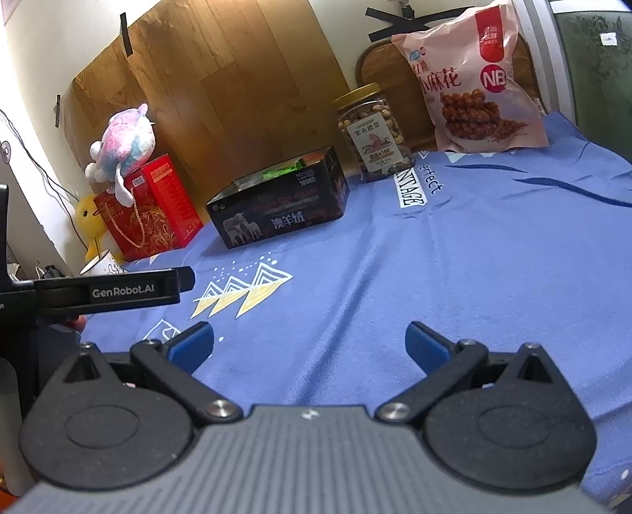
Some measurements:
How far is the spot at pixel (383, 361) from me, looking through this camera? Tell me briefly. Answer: Looks like 18.9 cm.
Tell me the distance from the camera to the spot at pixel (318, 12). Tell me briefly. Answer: Approximately 40.6 cm.
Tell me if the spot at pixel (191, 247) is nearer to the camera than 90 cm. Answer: yes
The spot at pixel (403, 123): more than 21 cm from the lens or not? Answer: yes
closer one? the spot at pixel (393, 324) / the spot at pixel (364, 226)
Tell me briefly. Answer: The spot at pixel (393, 324).
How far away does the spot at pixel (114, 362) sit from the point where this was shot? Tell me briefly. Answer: Approximately 7.2 cm.
